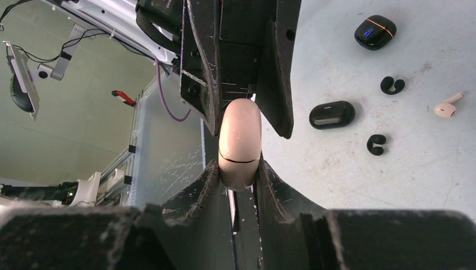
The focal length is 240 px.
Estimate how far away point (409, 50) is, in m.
0.318
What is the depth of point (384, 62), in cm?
33.7
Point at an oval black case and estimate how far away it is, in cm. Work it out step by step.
Pixel: (331, 115)
Edge pixels: (309, 119), (355, 111)
Size in pixels = √((355 − 309)² + (119 − 111)²) = 47 px
Physical size ≈ 6.3 cm
Depth = focal length × physical size / size in pixels = 240 × 6.3 / 47 = 32.2 cm
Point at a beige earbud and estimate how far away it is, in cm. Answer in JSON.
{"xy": [445, 109], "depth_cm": 26.4}
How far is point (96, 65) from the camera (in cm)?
181.8
